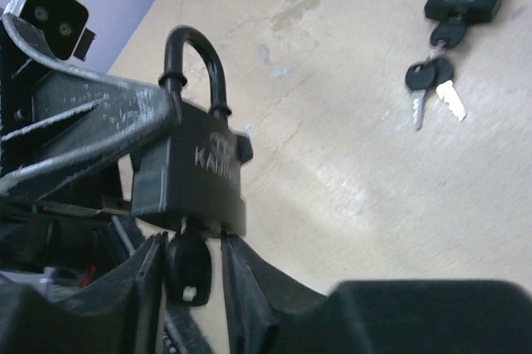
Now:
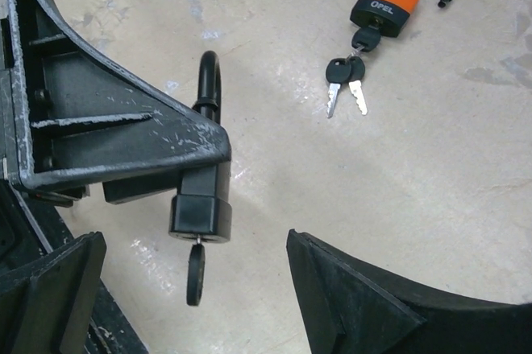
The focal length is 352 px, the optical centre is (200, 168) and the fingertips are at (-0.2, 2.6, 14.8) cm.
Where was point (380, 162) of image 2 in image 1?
[495, 172]
